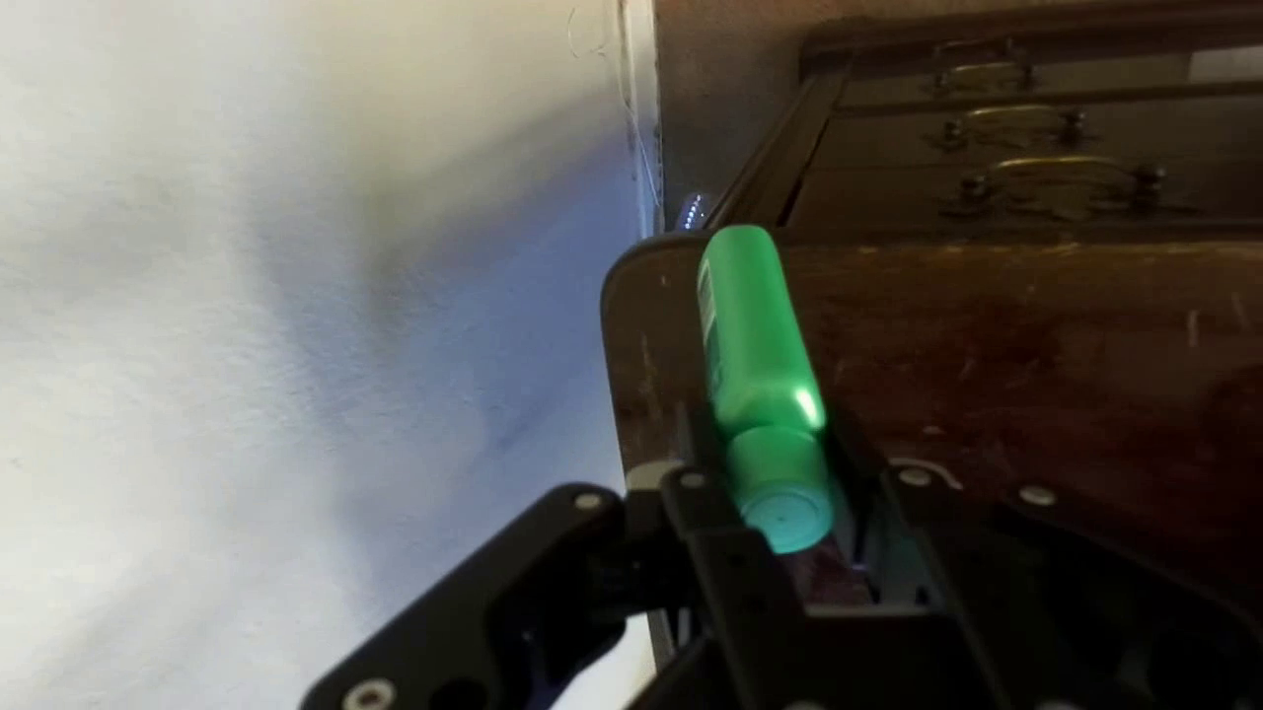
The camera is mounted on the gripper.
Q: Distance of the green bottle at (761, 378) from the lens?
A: 15.8 cm.
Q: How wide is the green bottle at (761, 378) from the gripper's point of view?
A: 2.4 cm.
